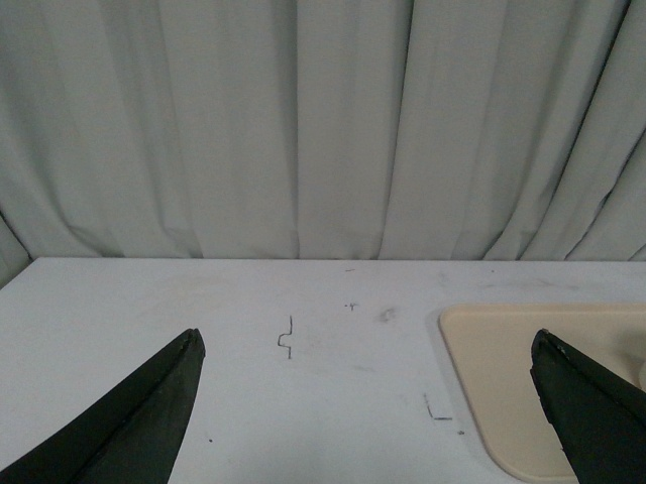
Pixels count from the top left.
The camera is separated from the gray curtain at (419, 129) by 0.47 m.
